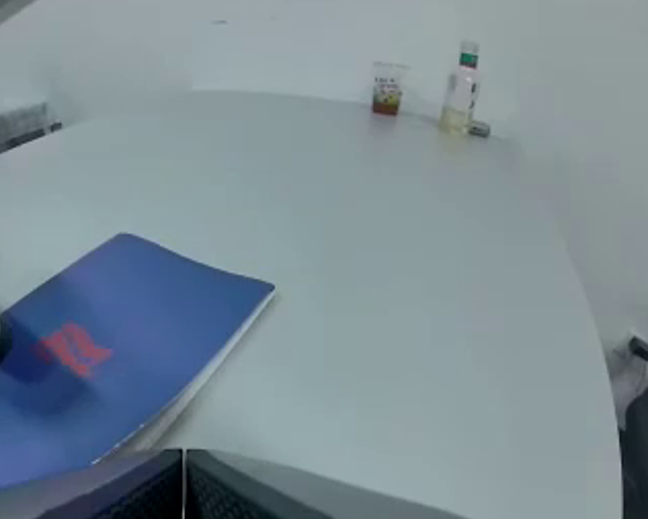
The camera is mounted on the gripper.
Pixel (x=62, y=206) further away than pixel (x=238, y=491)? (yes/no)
yes

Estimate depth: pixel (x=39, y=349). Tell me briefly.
4.7 in from the camera.

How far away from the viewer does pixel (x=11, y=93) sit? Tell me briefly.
About 50.6 in from the camera.

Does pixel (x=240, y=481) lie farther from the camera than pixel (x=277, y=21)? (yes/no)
no

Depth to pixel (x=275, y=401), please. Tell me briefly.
About 5.4 in.

